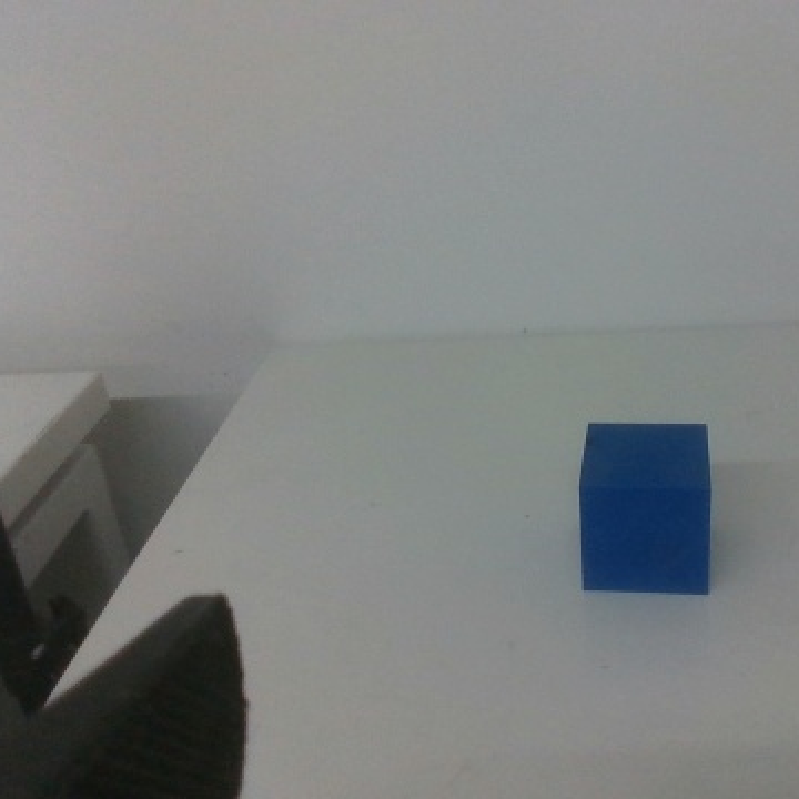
Input: Compute the distance along the gripper's forward axis from the finger tips to the blue cube located at (x=646, y=509). I need it in cm. Number only.
Output: 24.8
Input: How far must the arm move sideways so the gripper is aligned with the blue cube located at (x=646, y=509)? I need it in cm. Number only. Use signs: + is right.
Output: +4.4
